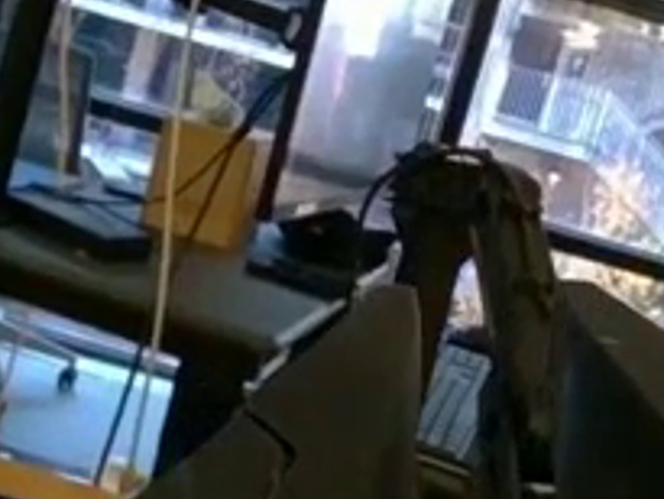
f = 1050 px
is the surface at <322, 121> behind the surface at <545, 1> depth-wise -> No
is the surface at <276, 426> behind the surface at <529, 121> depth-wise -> No
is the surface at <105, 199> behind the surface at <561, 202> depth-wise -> No
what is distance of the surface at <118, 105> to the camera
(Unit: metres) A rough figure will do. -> 3.5
